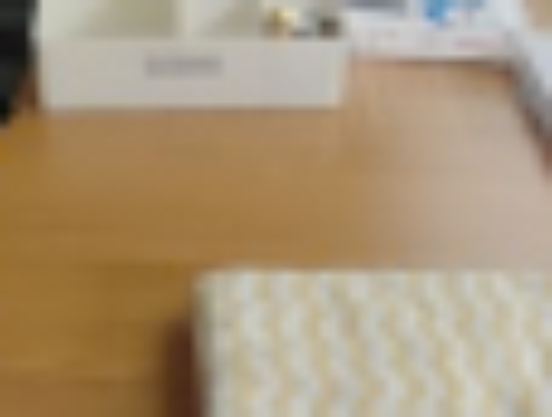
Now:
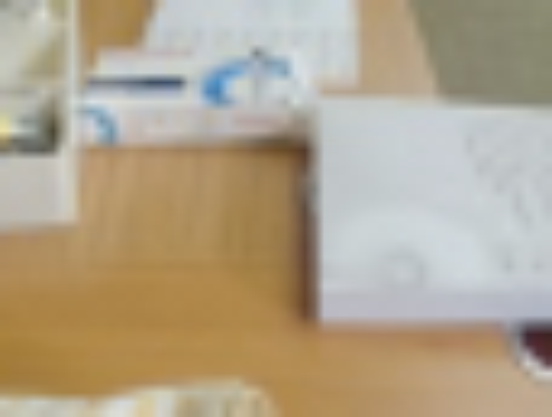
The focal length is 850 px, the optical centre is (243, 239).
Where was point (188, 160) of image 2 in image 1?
[416, 70]
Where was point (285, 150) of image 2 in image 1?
[493, 69]
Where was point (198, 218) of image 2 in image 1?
[443, 108]
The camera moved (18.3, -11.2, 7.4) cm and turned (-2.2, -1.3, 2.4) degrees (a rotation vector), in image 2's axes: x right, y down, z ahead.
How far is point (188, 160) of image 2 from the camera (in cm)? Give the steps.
Same point in image 1: (416, 70)
Lens distortion: small
Corrected for the turn = (416, 70) rotated by (2.2, 1.3, -2.4) degrees = (430, 27)
Disparity in x = 430 − 188 = 242 px
Pixels from centre = 430 − 243 = 187 px
Depth = (focal length × move right − pixels from centre × move ahead) / disparity = (850 × 18.3 − 187 × 7.4) / 242 = (15555 − 1383.8) / 242 = 14171.2 / 242 = 58.6 cm
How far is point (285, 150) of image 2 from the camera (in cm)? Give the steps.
Same point in image 1: (493, 69)
Lens distortion: too large to triangulate
Depth ≈ 58.3 cm
